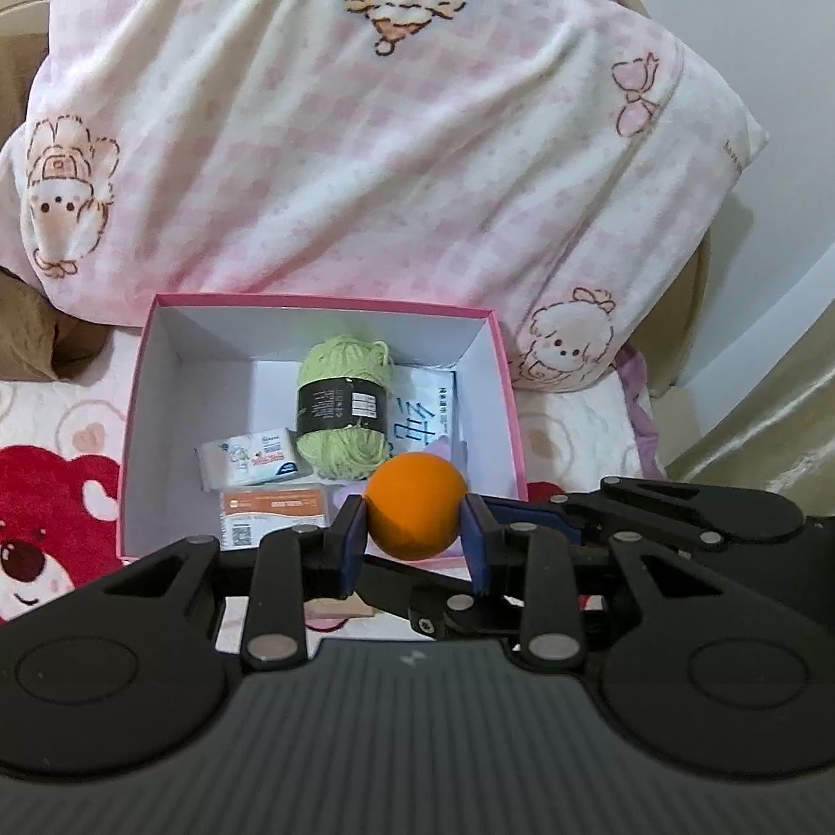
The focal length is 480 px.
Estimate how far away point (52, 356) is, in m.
0.375
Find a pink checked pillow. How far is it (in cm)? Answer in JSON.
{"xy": [379, 160], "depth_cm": 31.9}
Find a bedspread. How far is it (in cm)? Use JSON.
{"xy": [7, 514], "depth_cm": 31.4}
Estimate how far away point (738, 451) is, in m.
0.611
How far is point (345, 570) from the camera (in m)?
0.105
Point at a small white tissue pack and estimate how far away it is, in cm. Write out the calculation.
Pixel: (248, 457)
Opposite edges: (248, 433), (258, 486)
Apparent size = √((258 - 248)² + (486 - 433)²) = 54 px
Real size ≈ 4.6 cm
Distance = focal length · real size / apparent size = 480 · 4.6 / 54 = 40.9 cm
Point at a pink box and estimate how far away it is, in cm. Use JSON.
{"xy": [508, 411], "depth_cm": 37.1}
